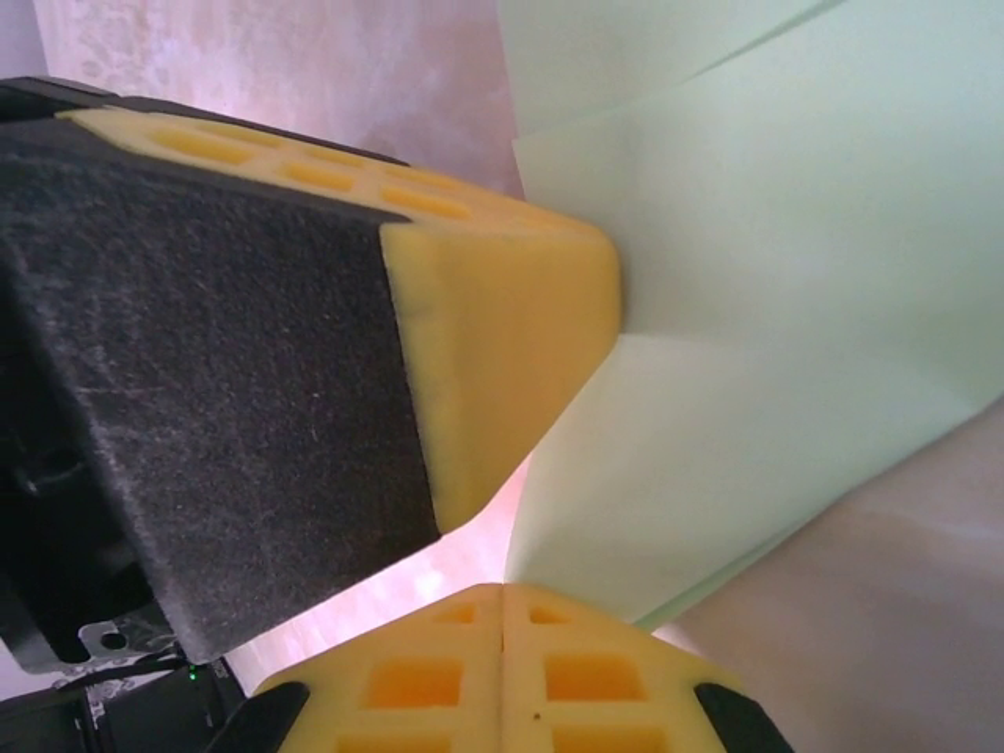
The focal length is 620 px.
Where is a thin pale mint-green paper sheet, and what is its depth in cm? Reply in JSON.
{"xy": [800, 207], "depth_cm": 6.6}
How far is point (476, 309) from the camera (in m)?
0.063
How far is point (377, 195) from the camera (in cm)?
6.8
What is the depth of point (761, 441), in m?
0.075
